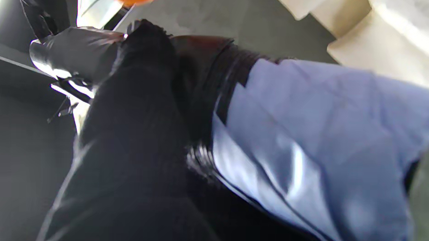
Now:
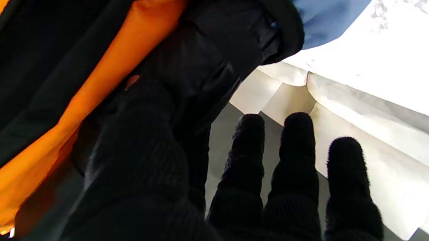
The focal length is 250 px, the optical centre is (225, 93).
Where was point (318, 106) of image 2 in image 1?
[372, 14]
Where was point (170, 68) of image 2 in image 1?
moved
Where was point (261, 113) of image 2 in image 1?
[309, 15]
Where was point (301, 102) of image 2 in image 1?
[355, 8]
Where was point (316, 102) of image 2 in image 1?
[371, 9]
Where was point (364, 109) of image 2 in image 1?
[422, 22]
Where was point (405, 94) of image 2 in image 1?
out of view
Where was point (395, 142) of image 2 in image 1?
out of view
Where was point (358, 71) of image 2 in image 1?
out of view
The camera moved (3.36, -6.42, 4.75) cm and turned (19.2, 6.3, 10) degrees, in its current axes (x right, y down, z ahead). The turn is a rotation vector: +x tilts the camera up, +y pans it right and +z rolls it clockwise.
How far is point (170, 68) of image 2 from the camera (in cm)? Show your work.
Same point in image 1: it moved, so can't triangulate
Estimated depth ~ 9.8 cm
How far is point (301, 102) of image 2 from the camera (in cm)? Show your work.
Same point in image 1: (355, 8)
Lens distortion: small
With the camera's turn undone = (355, 8) rotated by (-19.2, -6.3, -10) degrees = (307, 80)
Disparity in y = 80 - 102 = -22 px
Pixels from centre = 80 - 93 = -13 px
Depth = (focal length * move down - pixels from centre * move ahead) / disparity = (250 * (-6.42) - (-13) * 4.75) / (-22) = (-1605 - (-61.75)) / (-22) = -1543.25 / (-22) = 70.1 cm
